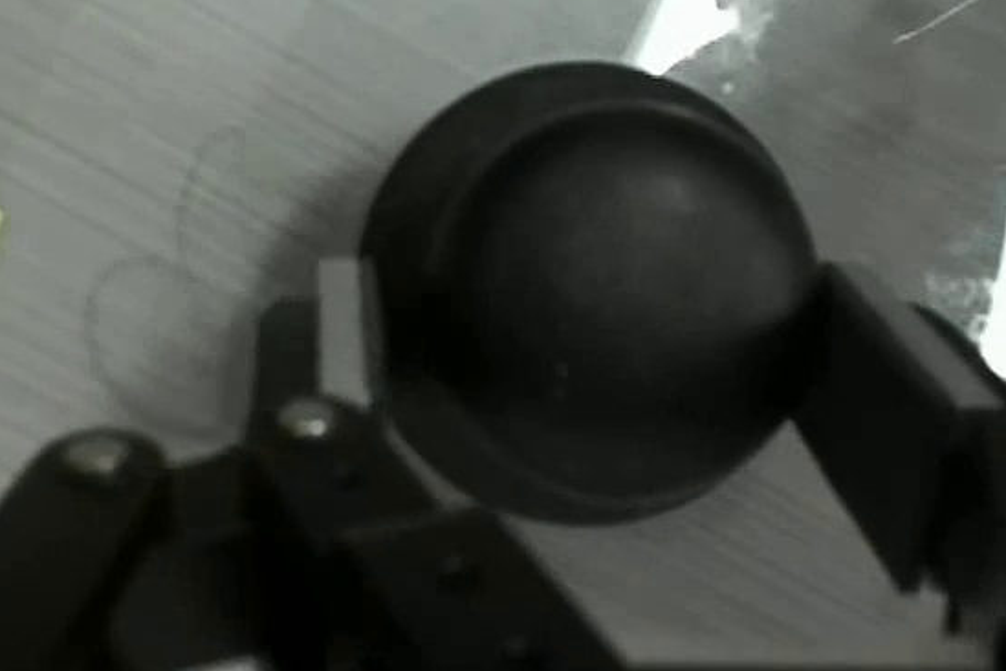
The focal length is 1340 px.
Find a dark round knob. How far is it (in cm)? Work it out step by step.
Position in the image: (590, 248)
Edge pixels: (554, 64), (636, 515)
Size in pixels = √((636 - 554)² + (515 - 64)²) = 458 px
True size ≈ 5.6 cm
Depth = focal length × true size / size in pixels = 1340 × 5.6 / 458 = 16.4 cm
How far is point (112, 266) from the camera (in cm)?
21.3
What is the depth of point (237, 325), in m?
0.21
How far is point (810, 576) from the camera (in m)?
0.21
